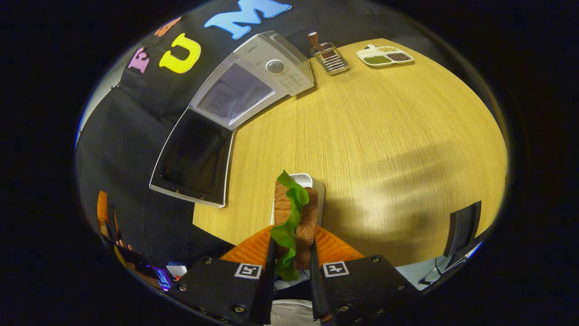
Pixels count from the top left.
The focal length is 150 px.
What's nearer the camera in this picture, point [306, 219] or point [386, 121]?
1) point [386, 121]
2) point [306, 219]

2

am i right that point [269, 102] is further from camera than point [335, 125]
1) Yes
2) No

1

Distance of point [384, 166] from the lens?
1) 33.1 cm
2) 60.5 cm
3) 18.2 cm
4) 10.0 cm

3

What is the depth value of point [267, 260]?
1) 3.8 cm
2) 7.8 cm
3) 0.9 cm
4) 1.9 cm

2

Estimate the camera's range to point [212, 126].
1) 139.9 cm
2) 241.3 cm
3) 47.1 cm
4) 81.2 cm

3

